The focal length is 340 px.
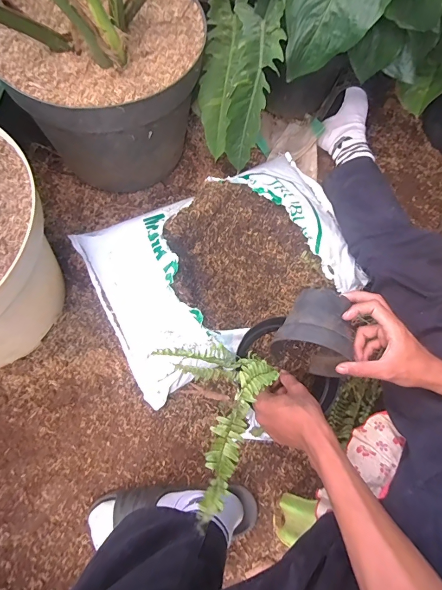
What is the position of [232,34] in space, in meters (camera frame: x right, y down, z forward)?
(0.021, -0.504, 0.660)

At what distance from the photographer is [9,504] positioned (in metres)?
0.564

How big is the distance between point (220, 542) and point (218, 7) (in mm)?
892

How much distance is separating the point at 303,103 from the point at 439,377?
742mm

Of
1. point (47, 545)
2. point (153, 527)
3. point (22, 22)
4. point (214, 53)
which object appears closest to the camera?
point (153, 527)

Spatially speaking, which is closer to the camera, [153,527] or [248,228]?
[153,527]

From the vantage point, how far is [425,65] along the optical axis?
2.312 feet

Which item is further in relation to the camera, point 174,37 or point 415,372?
point 174,37

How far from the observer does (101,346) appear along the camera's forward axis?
0.666 m

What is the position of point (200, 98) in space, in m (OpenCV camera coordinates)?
(-0.040, -0.388, 0.672)

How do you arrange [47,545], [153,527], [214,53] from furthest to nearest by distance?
1. [214,53]
2. [47,545]
3. [153,527]

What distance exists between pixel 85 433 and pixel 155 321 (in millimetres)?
236

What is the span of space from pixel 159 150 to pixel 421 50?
1.651ft

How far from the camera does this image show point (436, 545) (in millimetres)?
329

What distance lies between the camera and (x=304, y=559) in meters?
0.295

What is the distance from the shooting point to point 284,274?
715 millimetres

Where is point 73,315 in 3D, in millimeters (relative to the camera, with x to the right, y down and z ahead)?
(-296, 42, 684)

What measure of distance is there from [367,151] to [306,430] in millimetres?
652

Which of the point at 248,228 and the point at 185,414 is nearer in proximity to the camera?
the point at 185,414

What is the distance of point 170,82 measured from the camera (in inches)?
21.90

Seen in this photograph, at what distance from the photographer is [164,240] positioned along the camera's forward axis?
0.604 m

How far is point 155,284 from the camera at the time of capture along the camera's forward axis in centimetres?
60.7

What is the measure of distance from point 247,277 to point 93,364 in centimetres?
35.2
